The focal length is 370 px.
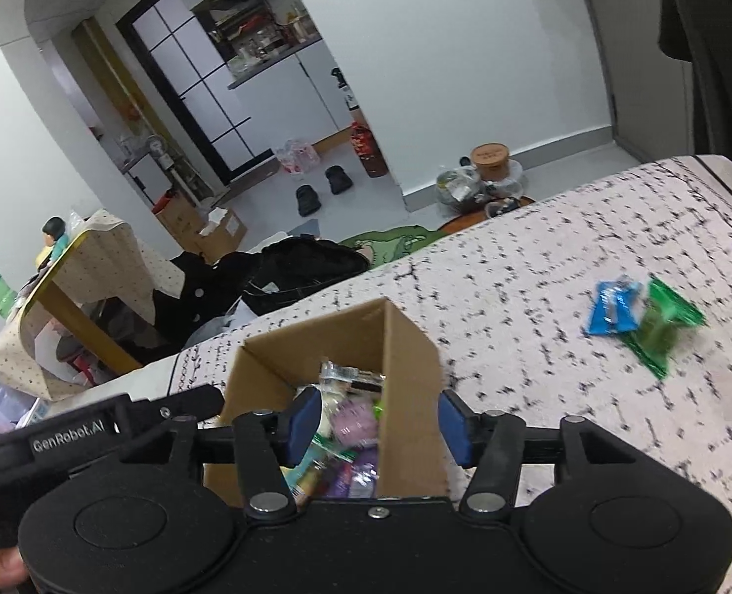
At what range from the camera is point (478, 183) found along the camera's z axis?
117.2 cm

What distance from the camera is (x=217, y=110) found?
2.608 metres

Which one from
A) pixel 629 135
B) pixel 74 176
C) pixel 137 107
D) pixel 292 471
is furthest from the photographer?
pixel 137 107

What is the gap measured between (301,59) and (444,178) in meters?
1.538

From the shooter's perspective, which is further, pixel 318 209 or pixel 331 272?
pixel 318 209

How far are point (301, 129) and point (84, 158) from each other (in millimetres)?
1471

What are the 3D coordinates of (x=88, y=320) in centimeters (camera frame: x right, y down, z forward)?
(-80.1, 6.1, 84.3)

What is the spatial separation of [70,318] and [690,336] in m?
1.226

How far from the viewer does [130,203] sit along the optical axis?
57.66 inches

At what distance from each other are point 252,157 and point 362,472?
3146mm

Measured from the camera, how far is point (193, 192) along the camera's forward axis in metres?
2.809

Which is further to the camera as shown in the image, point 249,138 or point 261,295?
point 249,138

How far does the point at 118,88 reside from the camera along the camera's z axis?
2.208 metres

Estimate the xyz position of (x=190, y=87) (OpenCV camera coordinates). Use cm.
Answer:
(-145.9, -173.7, 245.0)

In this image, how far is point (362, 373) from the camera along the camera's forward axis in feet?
1.030

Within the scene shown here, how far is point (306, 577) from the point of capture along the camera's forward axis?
0.039 meters

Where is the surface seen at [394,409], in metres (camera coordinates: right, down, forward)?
(0.017, 0.066, 0.209)

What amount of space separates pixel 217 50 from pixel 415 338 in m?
3.049

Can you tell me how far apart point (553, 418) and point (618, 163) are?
4.235 ft

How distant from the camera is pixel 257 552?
0.044 meters

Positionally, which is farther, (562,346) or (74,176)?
(74,176)

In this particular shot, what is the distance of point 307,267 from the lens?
1127 millimetres

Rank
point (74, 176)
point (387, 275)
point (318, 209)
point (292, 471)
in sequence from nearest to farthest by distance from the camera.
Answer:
point (292, 471), point (387, 275), point (74, 176), point (318, 209)
